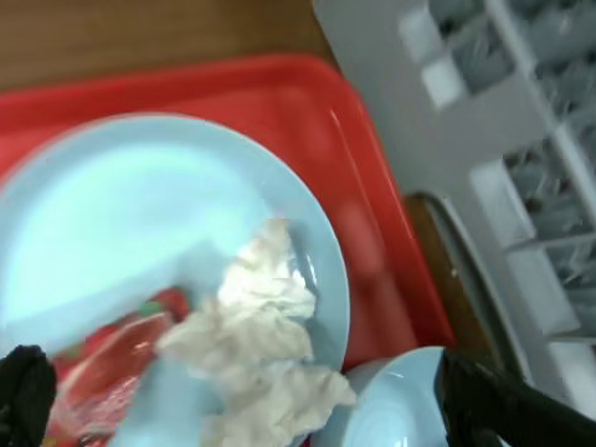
- Rotate the picture 270 degrees clockwise. Does the red wrapper seen at <116, 360> end up above or below the crumpled white tissue seen at <263, 335>?
- below
- With a barrier placed midway between the red wrapper seen at <116, 360> and the crumpled white tissue seen at <263, 335>, which side of it in the image, right or left, would the arm reach to grab the red wrapper seen at <116, 360>?
- left
